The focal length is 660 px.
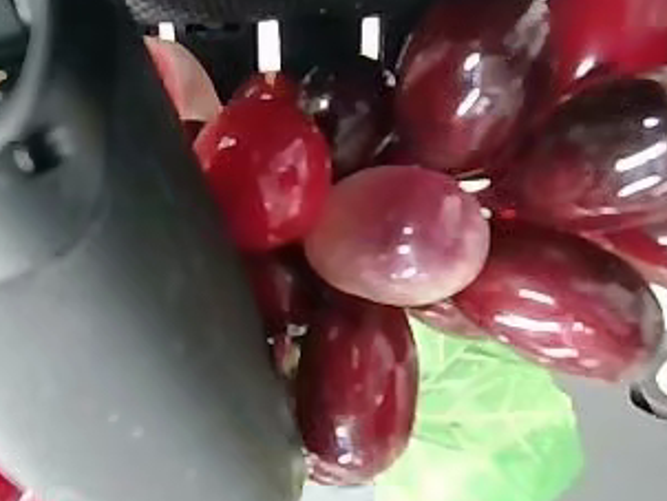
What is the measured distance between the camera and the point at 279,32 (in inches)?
3.77

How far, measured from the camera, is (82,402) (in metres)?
0.066

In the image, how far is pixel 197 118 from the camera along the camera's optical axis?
96 millimetres

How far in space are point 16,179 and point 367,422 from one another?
0.061 m

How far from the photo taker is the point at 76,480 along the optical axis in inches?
2.84

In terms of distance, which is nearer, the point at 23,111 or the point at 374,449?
the point at 23,111

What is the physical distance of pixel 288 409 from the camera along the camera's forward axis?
3.54 inches

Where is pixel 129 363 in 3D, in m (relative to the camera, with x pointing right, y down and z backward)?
(-0.021, 0.011, -0.065)

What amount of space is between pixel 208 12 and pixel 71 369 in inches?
1.78

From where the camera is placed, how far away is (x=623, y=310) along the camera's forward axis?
0.328ft

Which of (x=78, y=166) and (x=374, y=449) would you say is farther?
(x=374, y=449)

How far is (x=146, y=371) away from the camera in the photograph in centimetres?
6.7

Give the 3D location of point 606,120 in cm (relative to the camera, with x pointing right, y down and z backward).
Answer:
(3.4, -1.7, -8.9)

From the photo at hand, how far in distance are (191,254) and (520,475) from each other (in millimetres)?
97

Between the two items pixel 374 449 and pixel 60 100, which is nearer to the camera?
pixel 60 100

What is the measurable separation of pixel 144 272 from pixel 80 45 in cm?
2.2

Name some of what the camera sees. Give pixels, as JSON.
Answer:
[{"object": "red grapes", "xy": [564, 193]}]

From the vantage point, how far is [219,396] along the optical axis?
7.5cm
